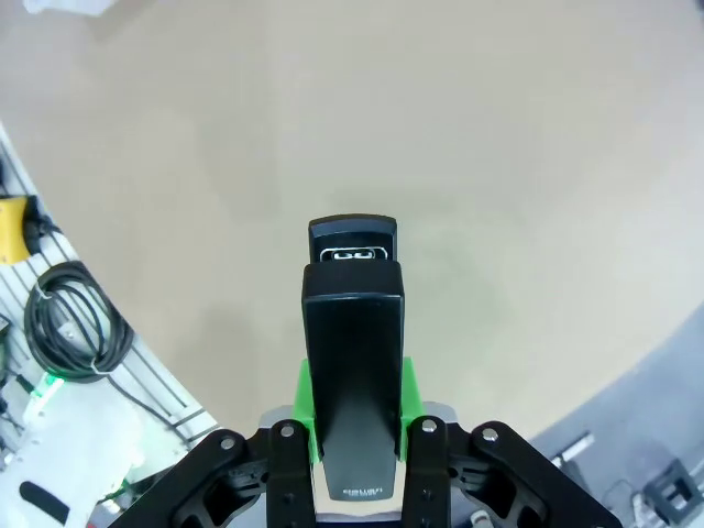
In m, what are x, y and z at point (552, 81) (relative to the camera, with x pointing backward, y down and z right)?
(-0.239, -0.136, 0.144)

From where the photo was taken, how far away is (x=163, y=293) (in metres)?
0.273

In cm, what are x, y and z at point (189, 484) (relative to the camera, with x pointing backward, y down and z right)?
(-8.2, 5.2, -3.9)

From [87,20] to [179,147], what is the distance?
13.1cm

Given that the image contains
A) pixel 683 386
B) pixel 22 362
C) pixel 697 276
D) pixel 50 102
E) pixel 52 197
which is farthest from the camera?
pixel 683 386

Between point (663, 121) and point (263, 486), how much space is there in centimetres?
38.1

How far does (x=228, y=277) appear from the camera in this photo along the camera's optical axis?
0.273 m

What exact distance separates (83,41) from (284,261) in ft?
0.743

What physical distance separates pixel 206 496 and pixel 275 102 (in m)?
0.223

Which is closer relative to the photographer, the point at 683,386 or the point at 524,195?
the point at 524,195

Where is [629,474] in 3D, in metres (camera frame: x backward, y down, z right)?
(-1.639, 1.140, 1.554)

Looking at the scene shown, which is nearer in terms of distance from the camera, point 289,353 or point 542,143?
point 542,143

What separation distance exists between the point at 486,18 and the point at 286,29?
13.4 cm

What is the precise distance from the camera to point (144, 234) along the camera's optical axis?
0.846 feet

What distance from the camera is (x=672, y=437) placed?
160.5 cm

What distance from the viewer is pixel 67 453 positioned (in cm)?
32.3

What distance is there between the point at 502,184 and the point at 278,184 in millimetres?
154

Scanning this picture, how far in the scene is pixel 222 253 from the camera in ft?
0.876

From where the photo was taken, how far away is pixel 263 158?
248mm

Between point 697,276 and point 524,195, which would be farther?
point 697,276

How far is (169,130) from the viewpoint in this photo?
9.27 inches

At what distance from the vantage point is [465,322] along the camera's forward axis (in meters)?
0.299

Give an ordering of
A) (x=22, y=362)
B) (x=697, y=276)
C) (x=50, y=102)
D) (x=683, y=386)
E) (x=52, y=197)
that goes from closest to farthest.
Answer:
(x=50, y=102)
(x=52, y=197)
(x=697, y=276)
(x=22, y=362)
(x=683, y=386)
